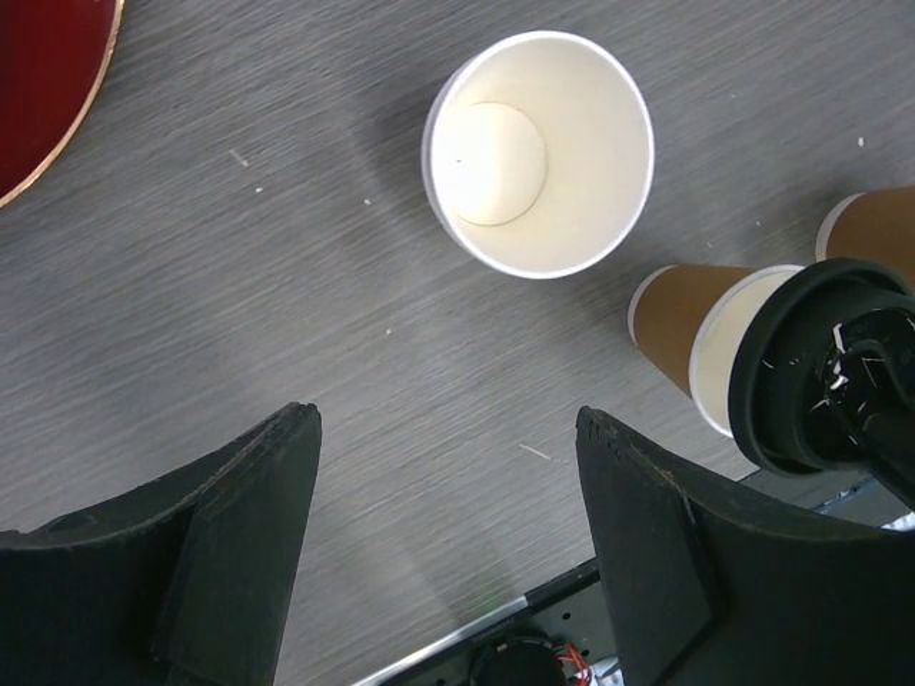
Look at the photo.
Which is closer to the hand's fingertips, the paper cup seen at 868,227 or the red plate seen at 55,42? red plate
